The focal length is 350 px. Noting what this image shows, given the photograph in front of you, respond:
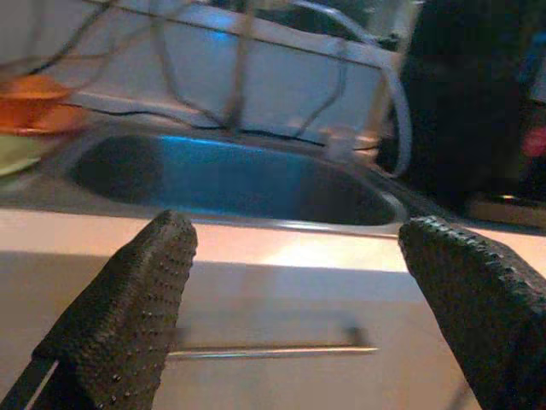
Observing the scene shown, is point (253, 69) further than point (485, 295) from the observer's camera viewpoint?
Yes

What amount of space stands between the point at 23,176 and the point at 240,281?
25.5cm

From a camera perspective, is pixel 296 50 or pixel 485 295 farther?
pixel 296 50

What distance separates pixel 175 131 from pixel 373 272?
511mm

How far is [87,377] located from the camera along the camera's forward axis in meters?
0.053

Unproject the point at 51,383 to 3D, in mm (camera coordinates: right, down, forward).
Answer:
(-34, 27, 52)

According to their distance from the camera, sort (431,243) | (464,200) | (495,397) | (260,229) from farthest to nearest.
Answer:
(464,200), (260,229), (431,243), (495,397)

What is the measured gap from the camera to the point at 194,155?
66.9 centimetres

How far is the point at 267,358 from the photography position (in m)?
0.342

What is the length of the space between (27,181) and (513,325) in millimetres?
409

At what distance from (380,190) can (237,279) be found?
14.59 inches

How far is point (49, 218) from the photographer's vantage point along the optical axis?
289mm

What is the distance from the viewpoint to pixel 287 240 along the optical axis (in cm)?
33.3

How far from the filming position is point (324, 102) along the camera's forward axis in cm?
78.4

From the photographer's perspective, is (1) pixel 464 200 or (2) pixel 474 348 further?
(1) pixel 464 200

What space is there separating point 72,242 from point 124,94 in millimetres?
515

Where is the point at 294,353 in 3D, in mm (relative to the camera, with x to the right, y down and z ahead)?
(18, 140, 323)

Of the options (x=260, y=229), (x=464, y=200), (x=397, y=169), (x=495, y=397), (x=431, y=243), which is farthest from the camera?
(x=397, y=169)

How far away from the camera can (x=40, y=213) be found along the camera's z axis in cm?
29.2

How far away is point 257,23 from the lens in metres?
0.656

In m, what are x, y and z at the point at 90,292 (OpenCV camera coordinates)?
(-0.035, 0.017, 0.065)

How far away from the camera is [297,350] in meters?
0.325

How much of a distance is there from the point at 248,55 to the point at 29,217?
0.543 m
